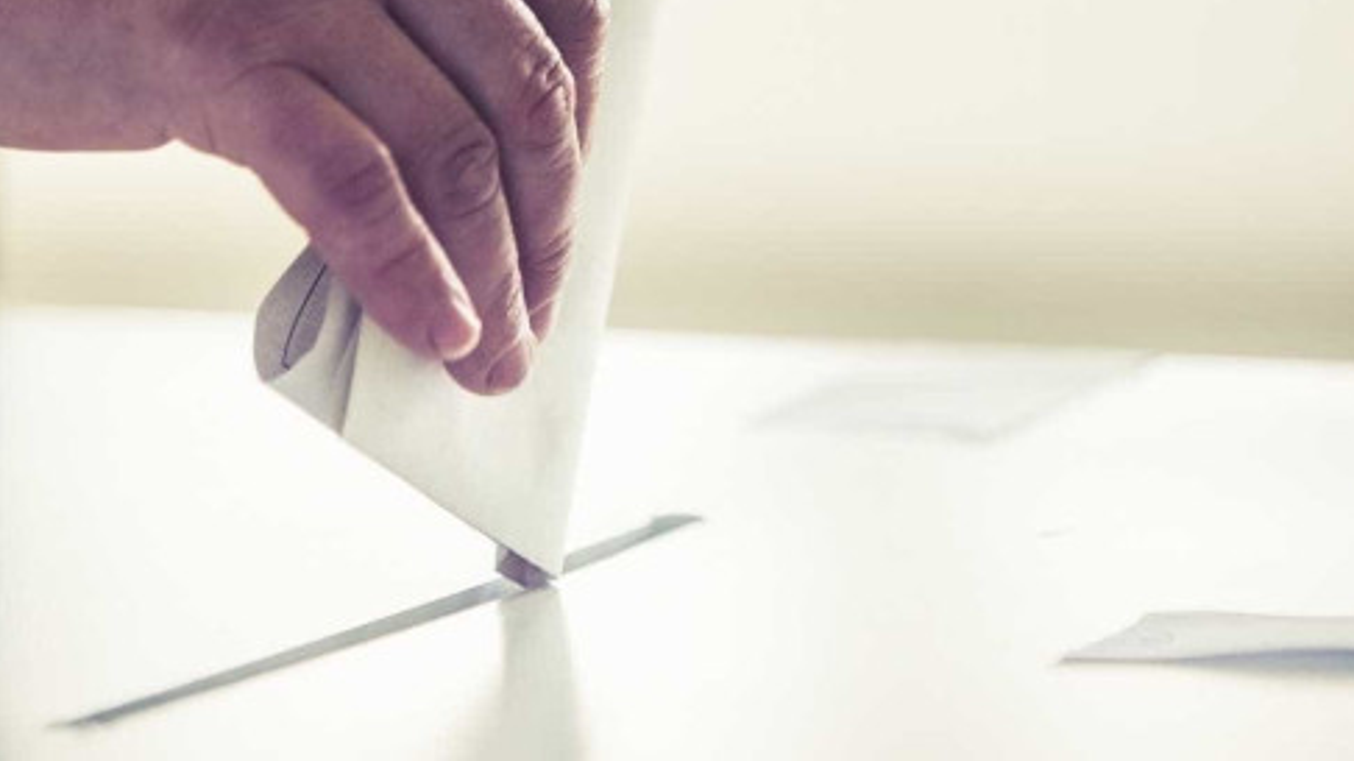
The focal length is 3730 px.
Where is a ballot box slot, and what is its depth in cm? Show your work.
Location: (380, 628)
Opposite edges: (62, 728), (697, 517)
Apparent size = √((697 − 62)² + (728 − 517)²) = 669 px
Actual size ≈ 13.0 cm
Distance = focal length × actual size ÷ apparent size = 3730 × 13.0 ÷ 669 = 72.5 cm
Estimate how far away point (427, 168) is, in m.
0.690
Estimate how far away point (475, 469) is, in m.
0.711
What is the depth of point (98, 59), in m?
0.697
